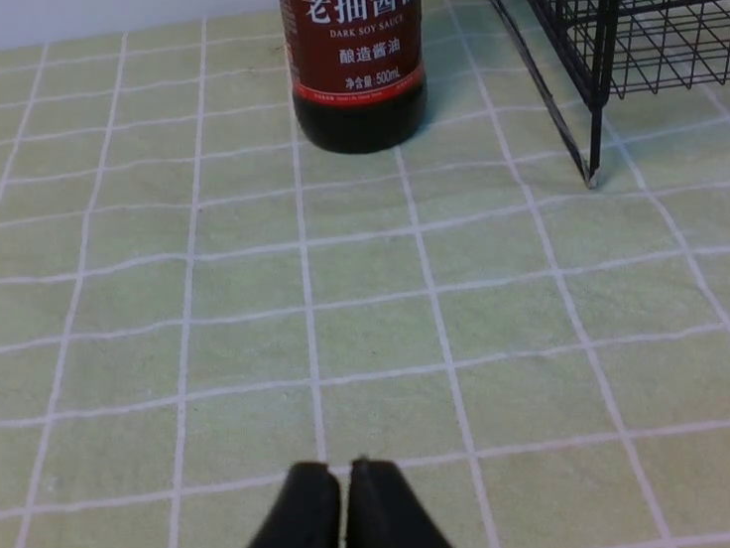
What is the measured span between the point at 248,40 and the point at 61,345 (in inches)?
9.62

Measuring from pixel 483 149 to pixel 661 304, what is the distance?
120 mm

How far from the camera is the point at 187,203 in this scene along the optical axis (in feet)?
1.308

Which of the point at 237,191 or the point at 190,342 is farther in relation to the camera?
the point at 237,191

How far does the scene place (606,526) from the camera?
262 mm

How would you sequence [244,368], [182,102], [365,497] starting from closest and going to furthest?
[365,497] → [244,368] → [182,102]

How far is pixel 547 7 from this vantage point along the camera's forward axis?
414 millimetres

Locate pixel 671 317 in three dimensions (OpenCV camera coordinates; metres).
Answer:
(0.109, 0.016, 0.324)

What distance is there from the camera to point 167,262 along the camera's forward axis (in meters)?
0.368

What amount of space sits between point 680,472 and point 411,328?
10.4 cm

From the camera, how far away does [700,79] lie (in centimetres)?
44.2

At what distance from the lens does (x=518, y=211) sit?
0.376m

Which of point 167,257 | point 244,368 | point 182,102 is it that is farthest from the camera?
point 182,102

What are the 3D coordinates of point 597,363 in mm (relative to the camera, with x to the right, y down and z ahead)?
(79, 31, 310)

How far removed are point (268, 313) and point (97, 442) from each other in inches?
3.15

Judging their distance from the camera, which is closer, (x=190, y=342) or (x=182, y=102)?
(x=190, y=342)

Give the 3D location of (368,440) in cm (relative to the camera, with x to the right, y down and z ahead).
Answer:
(0.1, 5.4, 29.1)

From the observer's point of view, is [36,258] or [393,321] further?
[36,258]

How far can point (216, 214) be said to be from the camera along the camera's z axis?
0.391 meters

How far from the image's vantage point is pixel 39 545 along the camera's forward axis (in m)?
0.269

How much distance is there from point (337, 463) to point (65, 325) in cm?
12.9

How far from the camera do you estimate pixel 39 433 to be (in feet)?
0.993

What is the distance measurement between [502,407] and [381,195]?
0.129m
